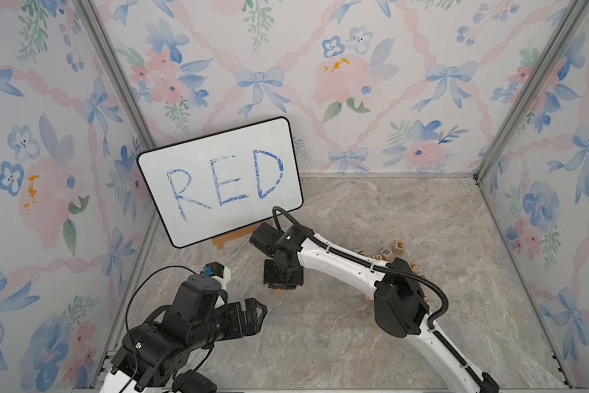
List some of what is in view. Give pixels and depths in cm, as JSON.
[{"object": "whiteboard with RED written", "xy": [215, 184], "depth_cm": 94.2}]
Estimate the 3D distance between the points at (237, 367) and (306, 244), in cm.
39.1
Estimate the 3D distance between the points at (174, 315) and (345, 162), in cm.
87.4
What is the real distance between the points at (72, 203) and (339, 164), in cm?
84.1
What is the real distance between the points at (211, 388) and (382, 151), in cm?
91.0
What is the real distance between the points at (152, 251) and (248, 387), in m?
0.511
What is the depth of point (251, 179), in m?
0.969
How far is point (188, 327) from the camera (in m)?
0.509
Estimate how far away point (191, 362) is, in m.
0.828
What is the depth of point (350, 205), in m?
1.152
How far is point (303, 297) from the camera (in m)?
0.938
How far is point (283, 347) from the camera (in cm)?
85.2
